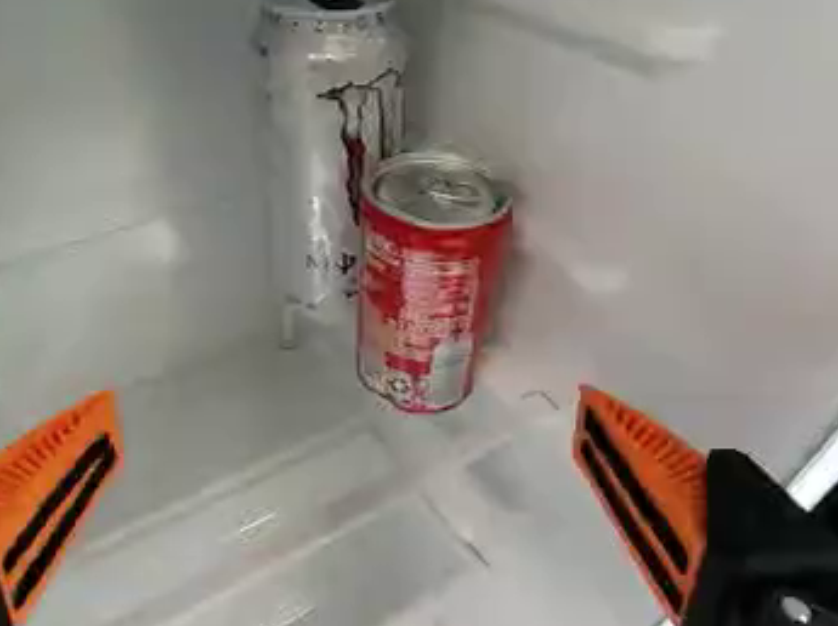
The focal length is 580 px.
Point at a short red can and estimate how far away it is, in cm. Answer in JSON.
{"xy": [428, 289], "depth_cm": 21.1}
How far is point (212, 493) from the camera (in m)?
0.406
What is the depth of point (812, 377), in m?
0.165
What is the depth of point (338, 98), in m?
0.224
